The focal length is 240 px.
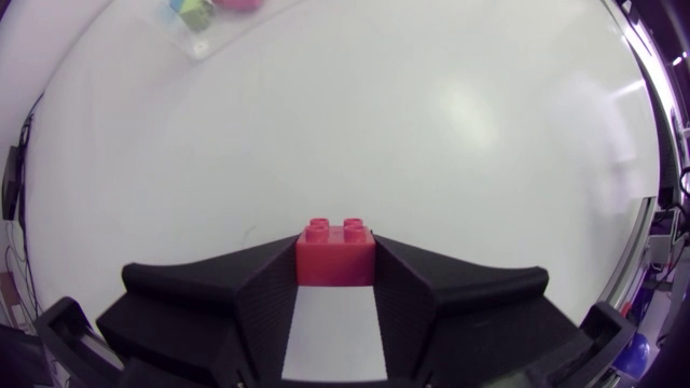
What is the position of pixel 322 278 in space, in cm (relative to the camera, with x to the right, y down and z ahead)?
(-0.5, 4.2, 9.4)

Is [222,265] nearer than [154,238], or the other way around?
[222,265]

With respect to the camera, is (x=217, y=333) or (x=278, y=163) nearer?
(x=217, y=333)

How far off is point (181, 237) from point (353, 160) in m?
0.151

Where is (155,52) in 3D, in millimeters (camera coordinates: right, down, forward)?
(-204, -141, 197)

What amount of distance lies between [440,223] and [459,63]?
138mm

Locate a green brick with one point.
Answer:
(194, 13)

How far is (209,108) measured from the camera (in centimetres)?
18.1

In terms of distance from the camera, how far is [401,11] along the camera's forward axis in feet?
0.615

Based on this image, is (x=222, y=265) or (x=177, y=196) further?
(x=177, y=196)

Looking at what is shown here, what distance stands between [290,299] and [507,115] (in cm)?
21.2

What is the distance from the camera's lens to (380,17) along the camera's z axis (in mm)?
187

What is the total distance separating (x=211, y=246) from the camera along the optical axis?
166mm

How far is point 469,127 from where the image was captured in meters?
0.169

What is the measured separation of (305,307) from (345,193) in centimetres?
8.8

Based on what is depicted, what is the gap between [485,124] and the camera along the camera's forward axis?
169 millimetres

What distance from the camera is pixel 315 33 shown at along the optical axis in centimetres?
18.6

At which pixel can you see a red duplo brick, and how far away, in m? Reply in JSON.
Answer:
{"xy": [336, 255], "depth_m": 0.092}

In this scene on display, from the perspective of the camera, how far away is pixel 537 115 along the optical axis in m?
0.168
